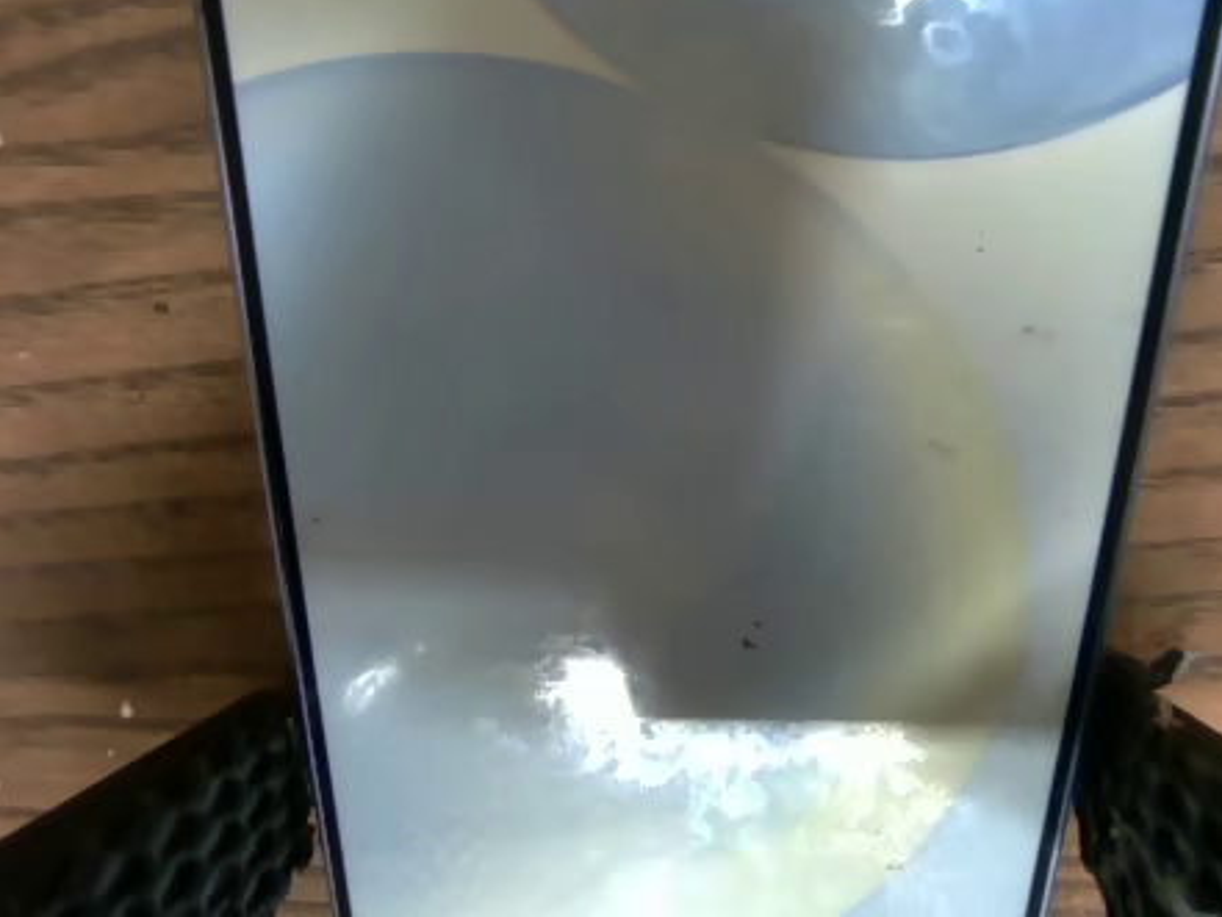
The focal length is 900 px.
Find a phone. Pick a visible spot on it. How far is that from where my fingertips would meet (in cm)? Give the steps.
Where the fingertips would meet: pixel (655, 738), depth: about 9.5 cm
Phone: pixel (719, 336), depth: about 7.2 cm
Ahead = object depth - fingertip depth = 7.2 - 9.5 = -2.3 cm
Right of the fingertips: about 0.5 cm
Down from the fingertips: about -4.0 cm
Distance = sqrt(ahead^2 + right^2 + down^2) = sqrt((-2.3)^2 + 0.5^2 + (-4.0)^2) = 4.6 cm
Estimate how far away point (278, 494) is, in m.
0.079
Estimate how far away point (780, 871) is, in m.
0.092
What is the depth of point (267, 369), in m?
0.074
